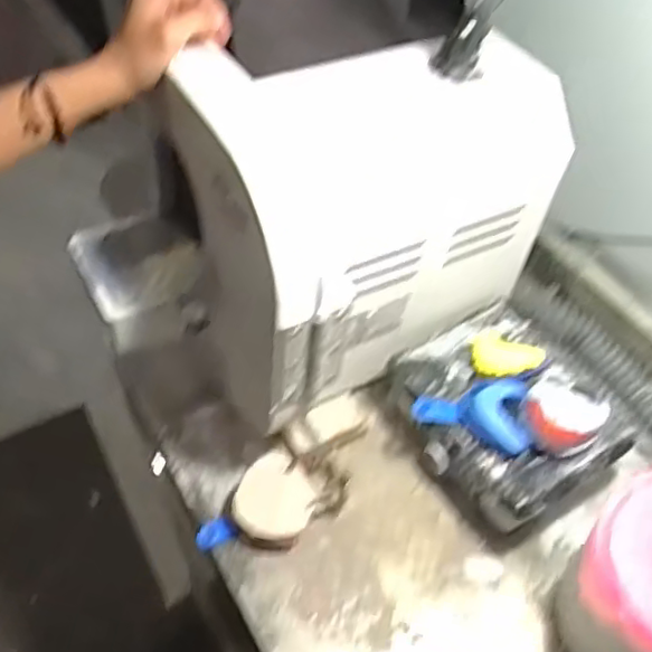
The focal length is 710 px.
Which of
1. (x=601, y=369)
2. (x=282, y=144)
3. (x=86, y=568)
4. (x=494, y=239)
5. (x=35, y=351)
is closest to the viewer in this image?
(x=282, y=144)

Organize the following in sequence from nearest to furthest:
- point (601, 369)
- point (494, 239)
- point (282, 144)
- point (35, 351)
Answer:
point (282, 144) → point (494, 239) → point (601, 369) → point (35, 351)

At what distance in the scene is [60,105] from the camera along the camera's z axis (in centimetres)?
56.4

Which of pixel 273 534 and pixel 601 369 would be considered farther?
pixel 601 369

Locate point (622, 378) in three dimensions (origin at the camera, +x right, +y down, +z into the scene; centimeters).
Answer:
(32.3, 5.8, 77.8)

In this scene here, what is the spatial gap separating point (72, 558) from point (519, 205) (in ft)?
4.33

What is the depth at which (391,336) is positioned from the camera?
73.2 cm

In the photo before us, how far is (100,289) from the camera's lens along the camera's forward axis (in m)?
0.68

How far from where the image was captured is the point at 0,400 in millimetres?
1815

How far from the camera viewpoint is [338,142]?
634 mm

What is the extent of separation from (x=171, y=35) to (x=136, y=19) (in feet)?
0.10

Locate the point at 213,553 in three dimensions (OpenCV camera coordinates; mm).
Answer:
(-112, 225, 695)

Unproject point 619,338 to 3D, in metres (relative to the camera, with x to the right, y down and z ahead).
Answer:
(0.322, 0.014, 0.784)

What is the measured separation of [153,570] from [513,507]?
110.8 cm

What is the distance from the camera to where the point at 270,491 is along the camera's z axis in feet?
2.26

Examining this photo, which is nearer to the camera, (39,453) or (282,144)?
(282,144)

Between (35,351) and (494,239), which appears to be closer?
(494,239)

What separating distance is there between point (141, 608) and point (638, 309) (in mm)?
1198

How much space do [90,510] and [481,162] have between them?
4.399 feet

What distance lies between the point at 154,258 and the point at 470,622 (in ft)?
1.52

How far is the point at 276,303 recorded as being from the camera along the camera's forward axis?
54.3 centimetres

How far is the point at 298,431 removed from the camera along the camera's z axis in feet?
2.46

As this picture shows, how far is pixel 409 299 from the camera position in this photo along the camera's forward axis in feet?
2.31
